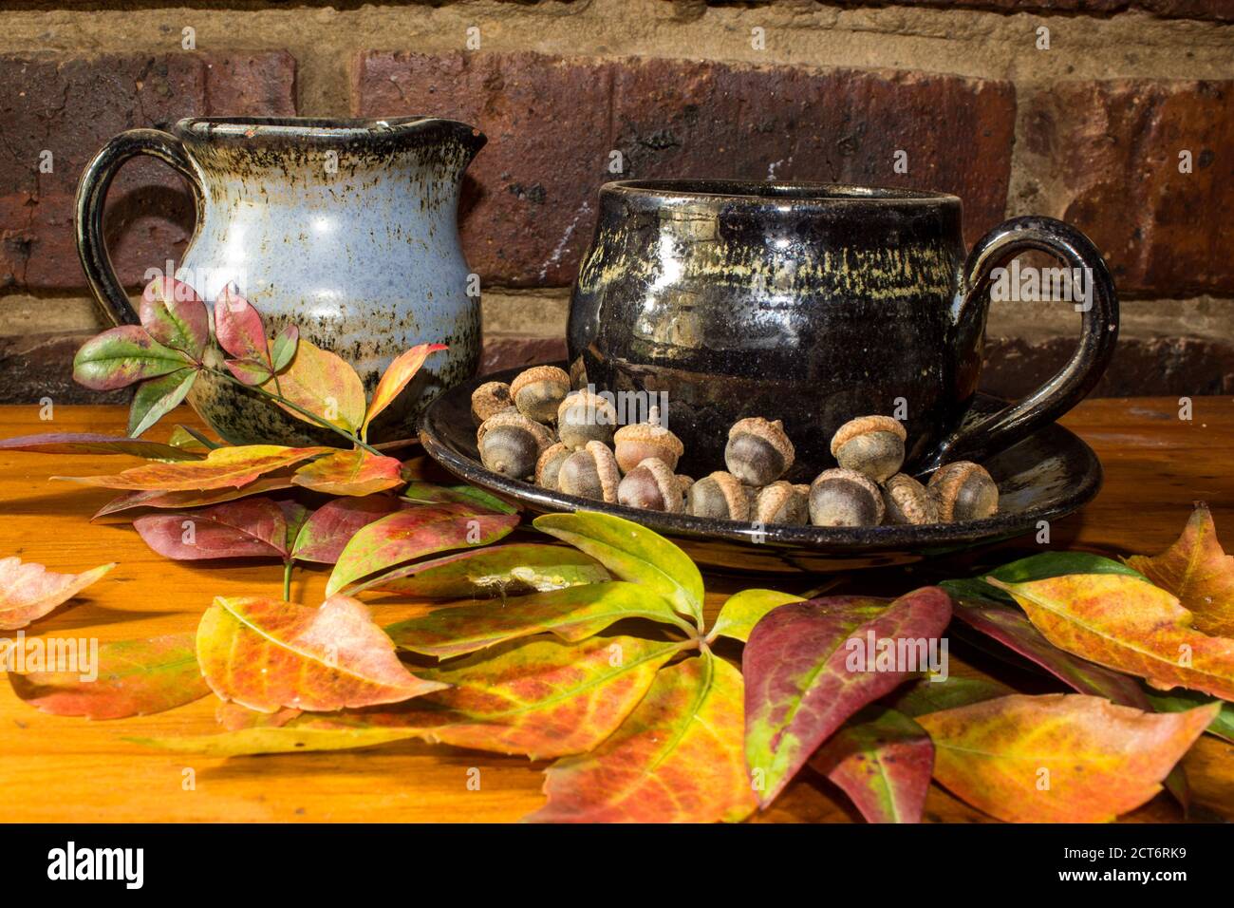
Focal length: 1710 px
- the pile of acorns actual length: 120 mm
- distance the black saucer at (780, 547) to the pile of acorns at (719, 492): 39 mm
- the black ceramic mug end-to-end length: 127 mm
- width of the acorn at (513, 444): 15 mm
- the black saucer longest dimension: 140 mm
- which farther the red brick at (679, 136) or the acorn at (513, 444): The red brick
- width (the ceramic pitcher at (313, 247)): 114 mm
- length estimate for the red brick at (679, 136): 218 mm
